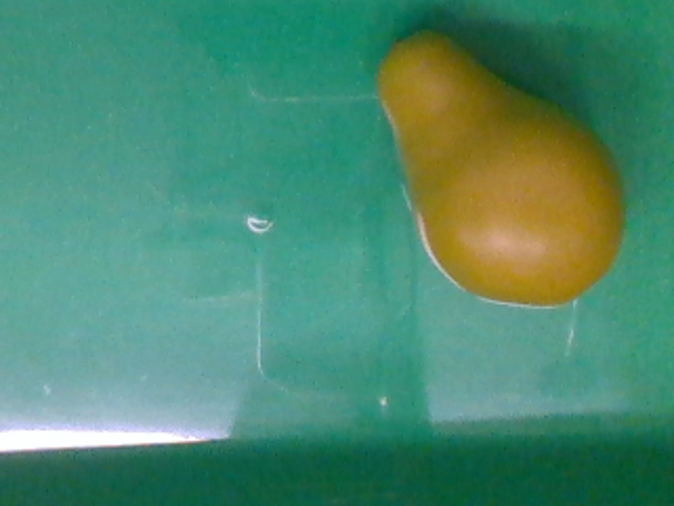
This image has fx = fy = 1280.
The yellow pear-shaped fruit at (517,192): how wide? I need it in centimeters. about 8.1 cm
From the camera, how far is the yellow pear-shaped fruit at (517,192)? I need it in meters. about 0.385 m
